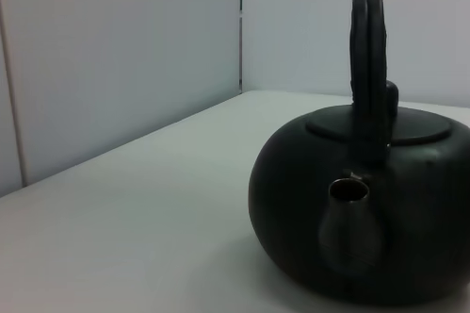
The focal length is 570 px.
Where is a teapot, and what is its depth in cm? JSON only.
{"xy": [385, 225], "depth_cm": 25.2}
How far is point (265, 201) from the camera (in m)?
0.301
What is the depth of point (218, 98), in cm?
74.4
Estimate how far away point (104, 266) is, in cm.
34.8
